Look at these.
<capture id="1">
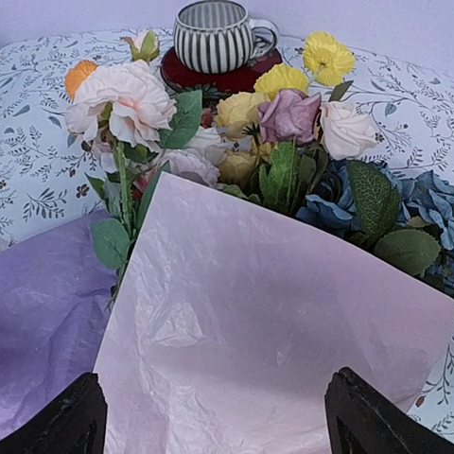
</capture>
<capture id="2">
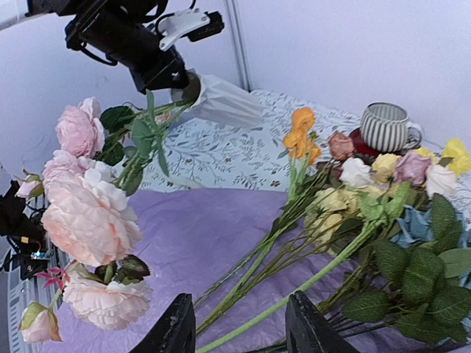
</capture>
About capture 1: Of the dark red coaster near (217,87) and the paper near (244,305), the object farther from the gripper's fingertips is the dark red coaster.
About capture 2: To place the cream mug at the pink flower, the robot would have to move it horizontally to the left in the image.
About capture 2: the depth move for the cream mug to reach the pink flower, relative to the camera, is closer
